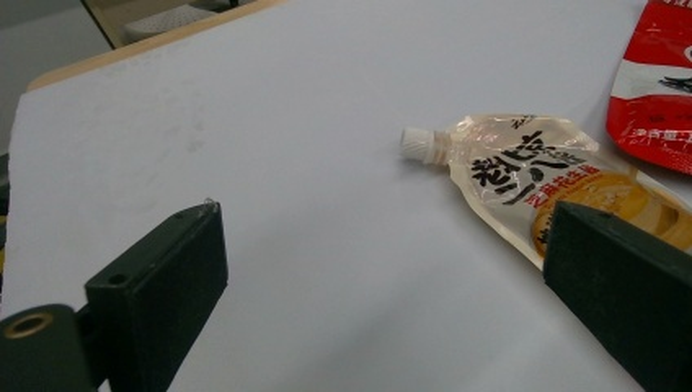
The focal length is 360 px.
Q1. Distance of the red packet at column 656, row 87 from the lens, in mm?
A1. The red packet at column 656, row 87 sits about 226mm away.

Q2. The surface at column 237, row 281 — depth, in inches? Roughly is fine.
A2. Depth: 7in.

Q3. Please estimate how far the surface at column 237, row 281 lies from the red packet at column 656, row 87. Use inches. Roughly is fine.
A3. They're about 11in apart.

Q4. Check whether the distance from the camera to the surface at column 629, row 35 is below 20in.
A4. yes

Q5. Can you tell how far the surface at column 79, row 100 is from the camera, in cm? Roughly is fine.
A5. About 31cm from the camera.

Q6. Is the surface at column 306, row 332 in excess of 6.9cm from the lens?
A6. yes

